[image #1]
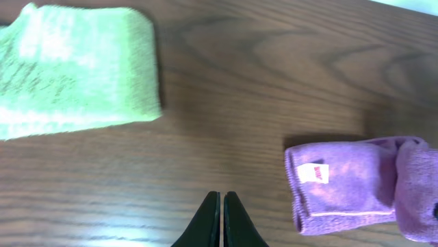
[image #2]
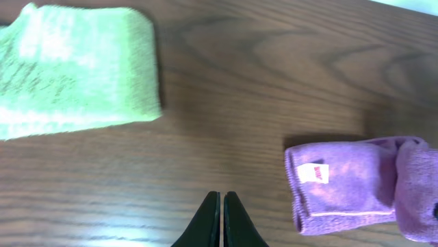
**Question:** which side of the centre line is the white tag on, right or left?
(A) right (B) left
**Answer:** A

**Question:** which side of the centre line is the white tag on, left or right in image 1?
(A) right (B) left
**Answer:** A

